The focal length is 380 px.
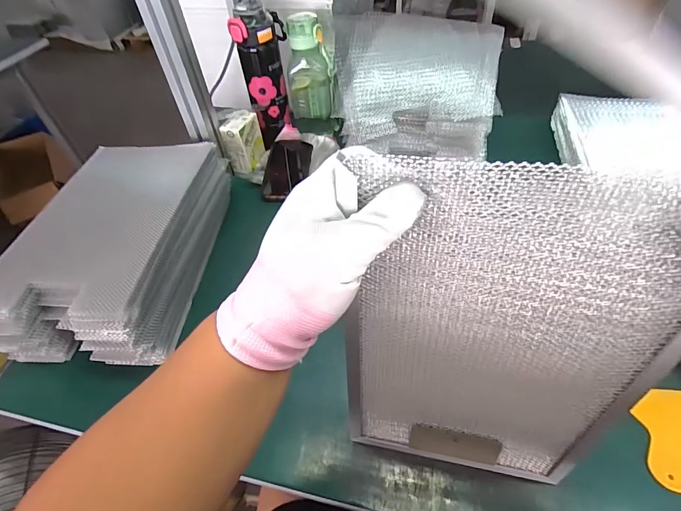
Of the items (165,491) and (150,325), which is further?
(150,325)

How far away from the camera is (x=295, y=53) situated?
702 millimetres

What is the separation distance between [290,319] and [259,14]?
0.645 m

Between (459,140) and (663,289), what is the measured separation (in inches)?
15.39

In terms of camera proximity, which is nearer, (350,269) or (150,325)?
(350,269)

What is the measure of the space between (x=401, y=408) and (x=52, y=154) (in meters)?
2.456

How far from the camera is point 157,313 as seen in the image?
18.94 inches

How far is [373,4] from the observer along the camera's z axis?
2.415 feet

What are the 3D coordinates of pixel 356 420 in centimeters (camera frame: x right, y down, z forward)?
(1.6, 16.8, 38.8)

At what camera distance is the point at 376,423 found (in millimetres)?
390

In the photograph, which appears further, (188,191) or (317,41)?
(317,41)

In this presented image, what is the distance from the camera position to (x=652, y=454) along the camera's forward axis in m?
0.385

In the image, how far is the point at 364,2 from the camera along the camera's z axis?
2.409 feet

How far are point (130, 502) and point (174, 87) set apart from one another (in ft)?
1.927

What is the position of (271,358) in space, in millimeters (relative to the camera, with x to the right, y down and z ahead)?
(-40, 59, 219)

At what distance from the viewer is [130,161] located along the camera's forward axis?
26.06 inches

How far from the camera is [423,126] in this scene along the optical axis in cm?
58.0

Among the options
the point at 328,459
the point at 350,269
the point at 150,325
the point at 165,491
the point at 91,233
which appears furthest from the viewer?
the point at 91,233

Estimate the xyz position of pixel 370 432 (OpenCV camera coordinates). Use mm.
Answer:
(32, 190, 408)

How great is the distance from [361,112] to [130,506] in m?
0.486

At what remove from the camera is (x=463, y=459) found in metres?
0.389

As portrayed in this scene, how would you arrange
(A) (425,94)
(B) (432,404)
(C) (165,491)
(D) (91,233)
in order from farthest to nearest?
(D) (91,233) > (A) (425,94) > (B) (432,404) > (C) (165,491)

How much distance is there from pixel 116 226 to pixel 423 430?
1.922 ft
